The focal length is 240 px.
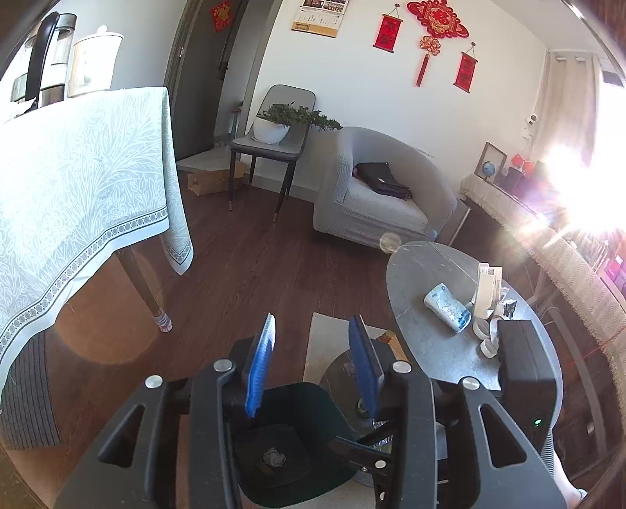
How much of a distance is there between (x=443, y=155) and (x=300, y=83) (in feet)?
3.756

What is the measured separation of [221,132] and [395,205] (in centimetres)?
229.3

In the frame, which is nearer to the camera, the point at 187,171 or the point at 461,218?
the point at 461,218

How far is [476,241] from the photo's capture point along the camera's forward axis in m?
1.493

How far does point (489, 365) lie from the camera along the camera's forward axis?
0.245 meters

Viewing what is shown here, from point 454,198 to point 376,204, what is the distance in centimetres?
43.9

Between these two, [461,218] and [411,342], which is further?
[461,218]

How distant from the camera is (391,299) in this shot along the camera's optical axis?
12.19 inches

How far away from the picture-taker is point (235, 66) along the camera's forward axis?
6.254ft

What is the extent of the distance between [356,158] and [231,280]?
1.045 metres

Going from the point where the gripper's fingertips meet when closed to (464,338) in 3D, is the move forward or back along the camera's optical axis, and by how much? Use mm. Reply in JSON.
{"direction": "forward", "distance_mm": 151}

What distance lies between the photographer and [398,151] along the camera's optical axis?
1418mm

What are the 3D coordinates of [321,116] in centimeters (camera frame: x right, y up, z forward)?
(6.5, 87.9, 129.3)

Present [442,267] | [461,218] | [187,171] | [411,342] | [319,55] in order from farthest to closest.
[187,171] → [461,218] → [319,55] → [442,267] → [411,342]

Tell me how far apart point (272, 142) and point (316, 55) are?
742 mm

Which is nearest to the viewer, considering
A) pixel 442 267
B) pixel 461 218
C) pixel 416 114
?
pixel 442 267

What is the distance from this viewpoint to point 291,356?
76.4 centimetres

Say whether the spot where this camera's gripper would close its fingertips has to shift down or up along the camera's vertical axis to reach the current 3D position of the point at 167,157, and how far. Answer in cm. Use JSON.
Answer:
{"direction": "up", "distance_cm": 23.3}

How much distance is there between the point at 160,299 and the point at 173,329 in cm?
15.4

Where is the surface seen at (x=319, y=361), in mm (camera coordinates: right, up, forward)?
(28, -350, 773)

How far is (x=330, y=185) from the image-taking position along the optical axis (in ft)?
3.640

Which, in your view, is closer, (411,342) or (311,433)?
(411,342)

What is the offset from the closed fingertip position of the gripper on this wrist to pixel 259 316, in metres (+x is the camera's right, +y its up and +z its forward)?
(-0.191, -0.175, 0.733)

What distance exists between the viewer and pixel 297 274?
1111 millimetres

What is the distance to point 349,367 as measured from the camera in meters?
0.632

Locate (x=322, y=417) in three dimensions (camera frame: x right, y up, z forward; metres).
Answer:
(0.025, -0.331, 0.425)

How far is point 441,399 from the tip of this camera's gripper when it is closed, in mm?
82
